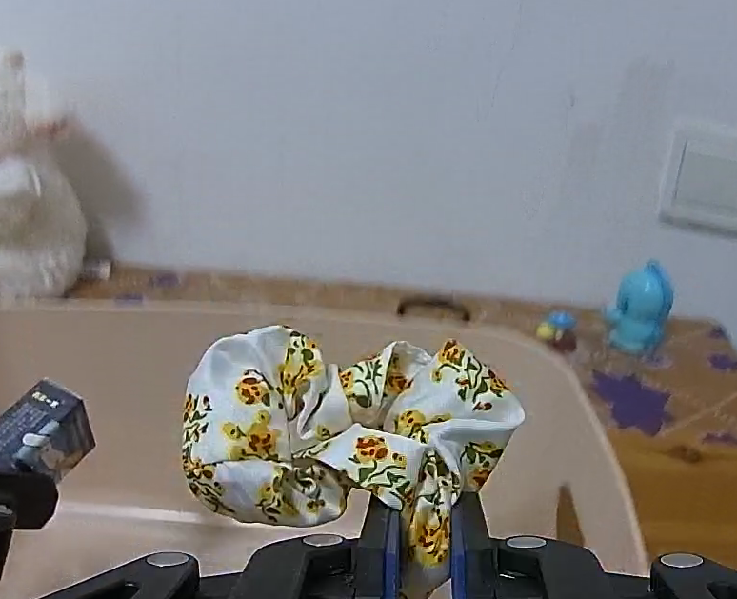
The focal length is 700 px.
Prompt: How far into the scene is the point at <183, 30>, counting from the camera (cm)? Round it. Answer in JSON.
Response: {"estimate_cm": 57}

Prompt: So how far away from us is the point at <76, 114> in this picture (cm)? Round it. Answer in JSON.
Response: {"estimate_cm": 62}

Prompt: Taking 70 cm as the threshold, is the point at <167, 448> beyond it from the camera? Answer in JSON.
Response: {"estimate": false}

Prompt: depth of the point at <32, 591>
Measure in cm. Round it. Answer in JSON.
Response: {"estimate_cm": 30}

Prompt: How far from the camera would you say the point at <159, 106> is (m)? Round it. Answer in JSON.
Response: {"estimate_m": 0.61}

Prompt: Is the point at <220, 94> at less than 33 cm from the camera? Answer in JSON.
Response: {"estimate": false}

